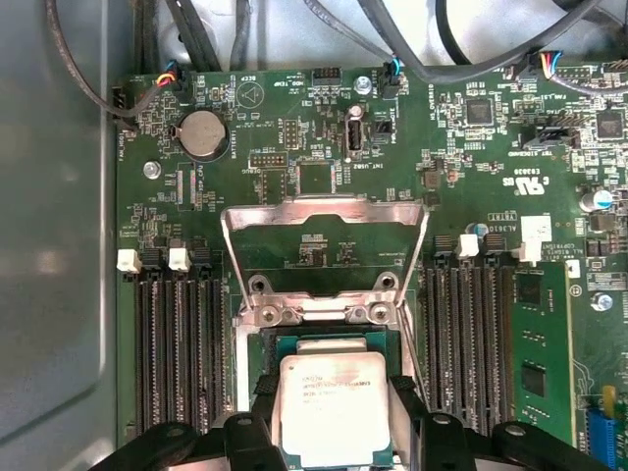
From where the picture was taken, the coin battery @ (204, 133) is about 16.7 centimetres away.
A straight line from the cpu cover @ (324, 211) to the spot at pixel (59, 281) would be 10.4 centimetres long.
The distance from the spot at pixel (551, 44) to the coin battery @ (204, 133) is 17.0 centimetres.
